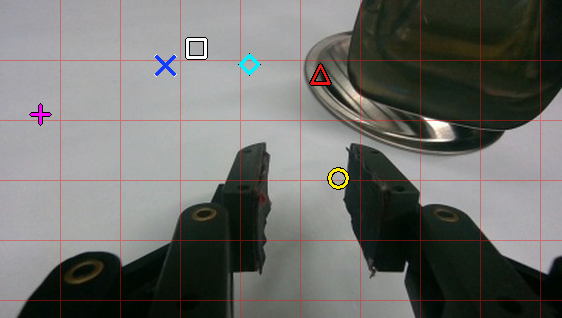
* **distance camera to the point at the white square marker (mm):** 221
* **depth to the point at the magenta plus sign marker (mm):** 162
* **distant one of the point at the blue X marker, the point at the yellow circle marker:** point at the blue X marker
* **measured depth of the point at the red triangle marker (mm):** 203
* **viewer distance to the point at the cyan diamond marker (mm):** 213
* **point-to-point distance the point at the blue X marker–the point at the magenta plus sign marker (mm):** 79
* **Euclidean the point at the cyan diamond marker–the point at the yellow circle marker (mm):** 114
